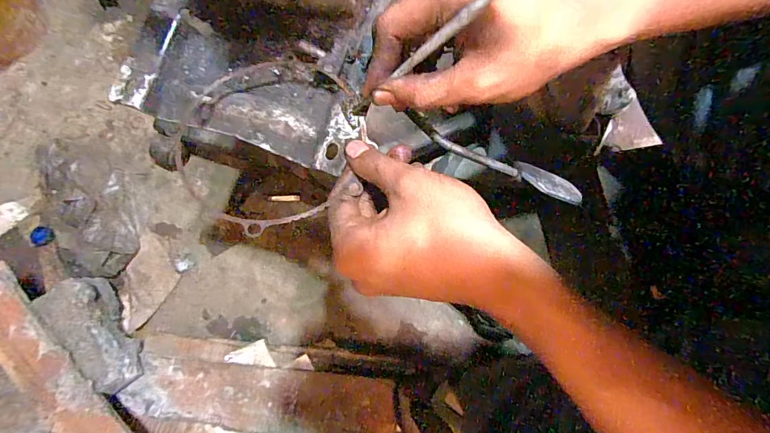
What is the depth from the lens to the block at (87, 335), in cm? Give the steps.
Opposite edges: (59, 282), (130, 383)
Physical size across the line of sight ~ 17.5 cm
Size in pixels = sqrt((130 - 59)**2 + (383 - 282)**2) = 123 px
Focal length ~ 410 px
Distance = focal length * physical size / size in pixels = 410 * 17.5 / 123 = 58.3 cm
